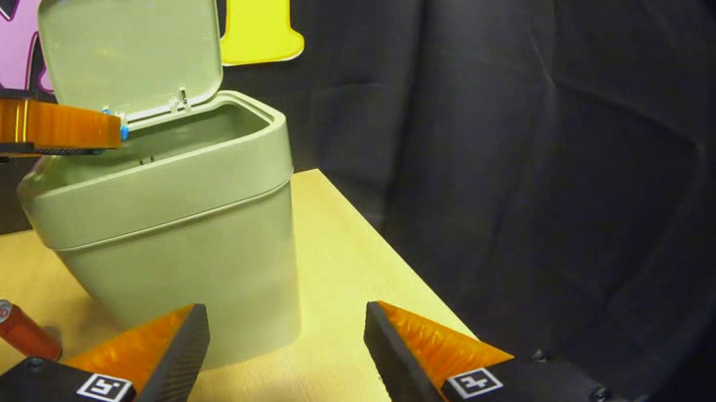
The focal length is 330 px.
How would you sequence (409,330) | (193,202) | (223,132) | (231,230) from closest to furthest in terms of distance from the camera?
(409,330)
(193,202)
(231,230)
(223,132)

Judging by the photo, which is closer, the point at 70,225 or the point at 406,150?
the point at 70,225

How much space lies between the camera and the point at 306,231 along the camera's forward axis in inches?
21.07

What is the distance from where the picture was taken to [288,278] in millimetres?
266

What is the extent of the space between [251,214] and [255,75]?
0.390 m

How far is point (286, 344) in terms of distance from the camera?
327 mm

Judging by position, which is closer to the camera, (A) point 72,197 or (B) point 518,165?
(A) point 72,197

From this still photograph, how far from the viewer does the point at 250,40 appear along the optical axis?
1.422ft

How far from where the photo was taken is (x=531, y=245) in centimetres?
59.2

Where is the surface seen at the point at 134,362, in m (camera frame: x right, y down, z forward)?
(-0.069, 0.065, 0.074)

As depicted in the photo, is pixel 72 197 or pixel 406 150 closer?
pixel 72 197

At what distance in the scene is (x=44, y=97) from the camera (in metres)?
0.293

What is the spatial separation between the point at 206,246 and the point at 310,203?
0.411 m

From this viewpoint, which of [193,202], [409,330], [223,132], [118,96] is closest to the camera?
[409,330]

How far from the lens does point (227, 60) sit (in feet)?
1.441

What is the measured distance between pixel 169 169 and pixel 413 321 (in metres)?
0.154

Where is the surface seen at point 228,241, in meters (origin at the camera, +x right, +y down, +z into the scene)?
(-0.087, 0.033, 0.206)

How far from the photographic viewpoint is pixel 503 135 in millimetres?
554

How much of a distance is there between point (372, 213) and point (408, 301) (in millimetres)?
482

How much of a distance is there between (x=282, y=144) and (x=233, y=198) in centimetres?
5.0

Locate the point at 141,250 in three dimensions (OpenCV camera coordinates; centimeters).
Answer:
(-13.5, 4.0, 16.8)

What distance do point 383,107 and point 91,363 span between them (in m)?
0.677

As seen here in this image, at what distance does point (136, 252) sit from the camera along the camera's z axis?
0.166 meters
